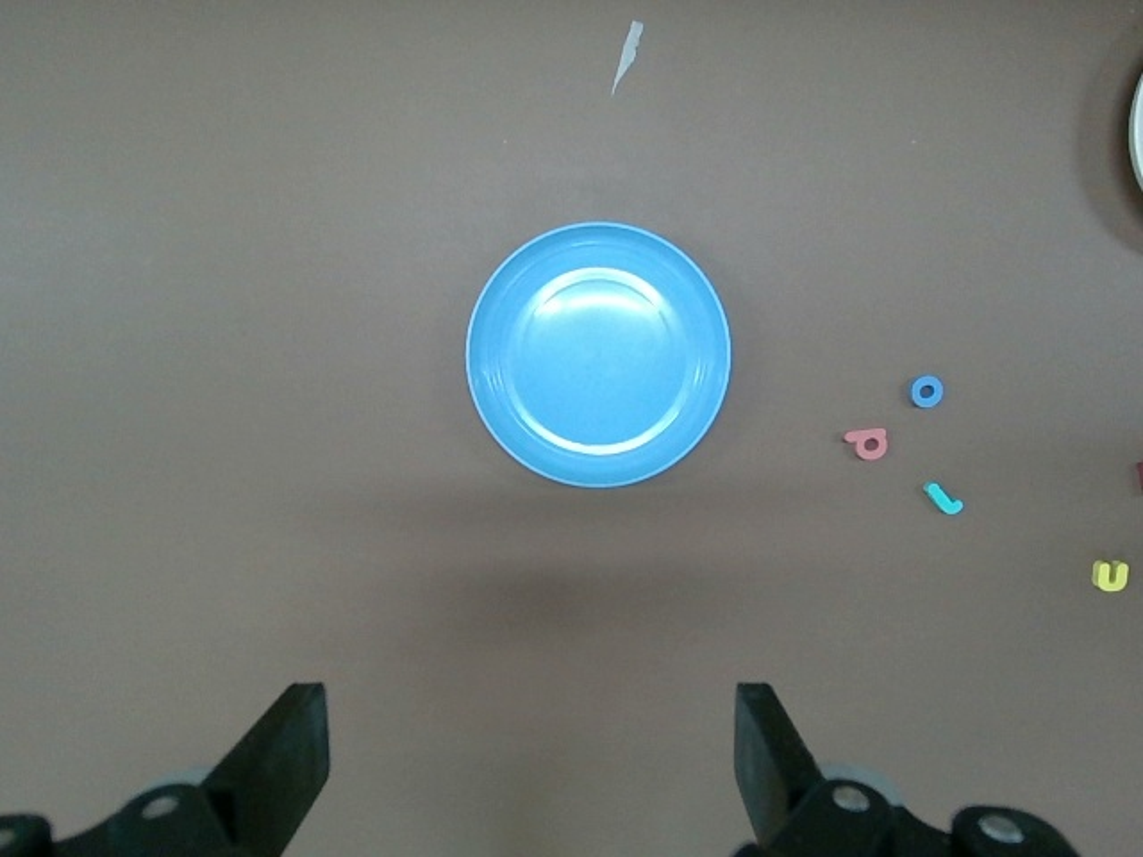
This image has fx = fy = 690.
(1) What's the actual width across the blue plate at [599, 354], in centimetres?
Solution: 19.8 centimetres
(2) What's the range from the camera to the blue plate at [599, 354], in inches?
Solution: 21.1 inches
